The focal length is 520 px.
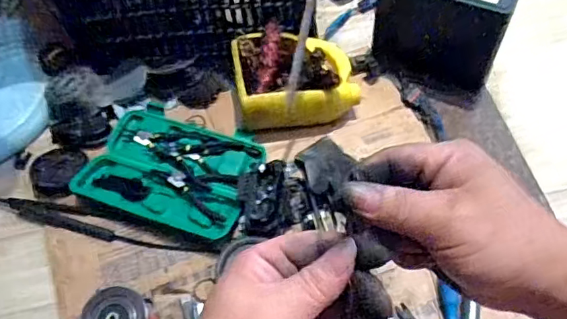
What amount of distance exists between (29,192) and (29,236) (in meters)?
0.093

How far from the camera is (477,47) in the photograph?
3.031 feet

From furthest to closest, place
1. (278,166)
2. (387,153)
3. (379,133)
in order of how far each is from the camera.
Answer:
(379,133) → (278,166) → (387,153)

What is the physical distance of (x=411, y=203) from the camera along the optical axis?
268 mm

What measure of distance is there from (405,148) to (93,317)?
0.675 m

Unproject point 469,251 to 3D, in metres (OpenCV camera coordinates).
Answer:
(0.093, 0.046, 0.253)

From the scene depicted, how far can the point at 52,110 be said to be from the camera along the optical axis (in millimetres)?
1026

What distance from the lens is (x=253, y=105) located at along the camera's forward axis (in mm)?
889

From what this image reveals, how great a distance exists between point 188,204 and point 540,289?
0.689 metres

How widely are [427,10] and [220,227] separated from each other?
1.767 ft

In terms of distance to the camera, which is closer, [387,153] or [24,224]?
[387,153]

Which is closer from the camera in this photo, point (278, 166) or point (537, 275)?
point (537, 275)

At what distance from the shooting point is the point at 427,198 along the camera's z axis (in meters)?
0.266

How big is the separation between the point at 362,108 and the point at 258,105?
0.732 ft

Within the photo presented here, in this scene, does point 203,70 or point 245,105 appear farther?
point 203,70

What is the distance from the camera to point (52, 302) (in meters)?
0.840

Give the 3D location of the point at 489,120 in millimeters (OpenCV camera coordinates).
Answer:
(384, -73, 955)

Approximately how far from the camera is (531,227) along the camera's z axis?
252 mm

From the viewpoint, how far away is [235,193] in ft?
2.924

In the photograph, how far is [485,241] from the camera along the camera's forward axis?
0.248 meters

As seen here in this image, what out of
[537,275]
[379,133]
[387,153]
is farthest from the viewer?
[379,133]

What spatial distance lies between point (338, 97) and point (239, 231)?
29.4 cm

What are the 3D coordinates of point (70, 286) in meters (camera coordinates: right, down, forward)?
(-0.349, 0.208, 0.847)
